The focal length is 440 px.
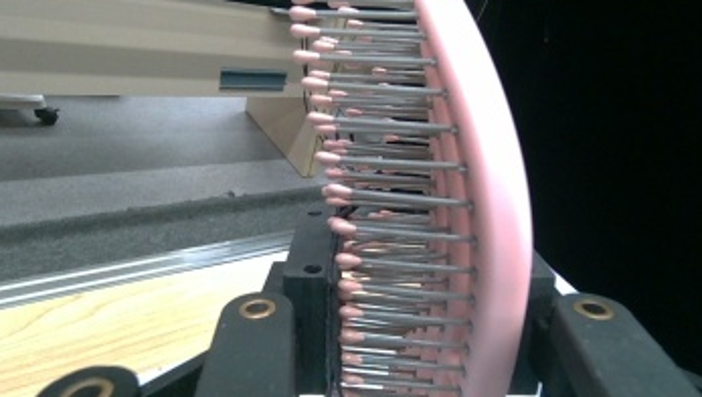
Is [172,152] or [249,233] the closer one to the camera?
[249,233]

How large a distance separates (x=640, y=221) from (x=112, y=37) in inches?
54.56

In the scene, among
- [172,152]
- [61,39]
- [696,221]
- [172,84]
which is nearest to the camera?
[696,221]

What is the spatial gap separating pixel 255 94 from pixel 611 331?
143.1cm

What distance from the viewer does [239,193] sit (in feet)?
4.981

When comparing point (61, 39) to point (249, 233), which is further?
point (249, 233)

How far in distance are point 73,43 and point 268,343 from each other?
1265 mm

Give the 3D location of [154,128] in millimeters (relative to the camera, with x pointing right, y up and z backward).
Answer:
(-758, 269, -1710)

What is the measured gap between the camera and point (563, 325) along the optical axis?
0.067 metres

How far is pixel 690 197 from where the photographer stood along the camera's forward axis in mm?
957

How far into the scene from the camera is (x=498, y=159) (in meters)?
0.069

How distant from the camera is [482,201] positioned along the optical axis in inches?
2.74

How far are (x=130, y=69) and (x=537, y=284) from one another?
130.8cm

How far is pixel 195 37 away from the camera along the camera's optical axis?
1210 mm

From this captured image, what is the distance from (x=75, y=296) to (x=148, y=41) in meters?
1.014

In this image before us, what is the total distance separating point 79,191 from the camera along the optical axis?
131.7cm

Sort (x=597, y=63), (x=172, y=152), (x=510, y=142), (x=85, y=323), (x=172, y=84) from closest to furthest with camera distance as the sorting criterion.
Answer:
(x=510, y=142) < (x=85, y=323) < (x=597, y=63) < (x=172, y=84) < (x=172, y=152)

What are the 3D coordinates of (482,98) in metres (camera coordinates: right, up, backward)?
(0.021, 0.016, -0.072)

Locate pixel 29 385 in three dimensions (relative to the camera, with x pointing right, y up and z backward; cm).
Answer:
(-19.1, -11.1, -25.6)

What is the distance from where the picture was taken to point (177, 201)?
1.393 m

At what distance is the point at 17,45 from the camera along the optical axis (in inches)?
39.98

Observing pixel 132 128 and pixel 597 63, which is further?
pixel 132 128

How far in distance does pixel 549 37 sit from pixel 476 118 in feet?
4.486
